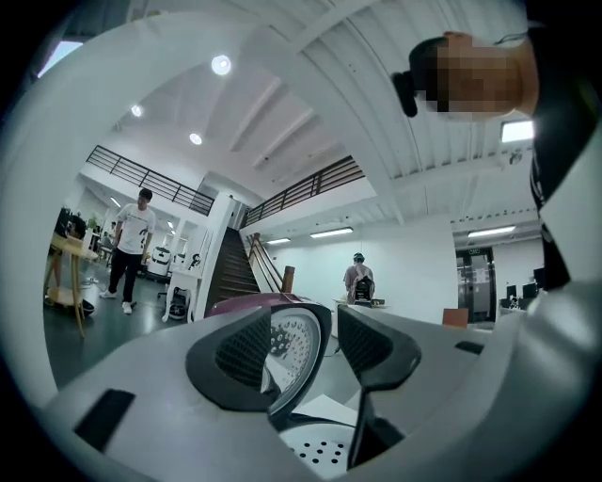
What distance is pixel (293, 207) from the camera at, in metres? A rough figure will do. 3.44 m
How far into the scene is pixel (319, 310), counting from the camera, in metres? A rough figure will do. 0.24 m
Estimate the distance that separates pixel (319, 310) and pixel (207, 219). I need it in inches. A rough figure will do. 245 in
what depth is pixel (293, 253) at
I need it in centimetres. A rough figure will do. 485 cm
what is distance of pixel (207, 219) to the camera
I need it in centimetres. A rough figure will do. 501 cm
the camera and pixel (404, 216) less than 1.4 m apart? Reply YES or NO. NO
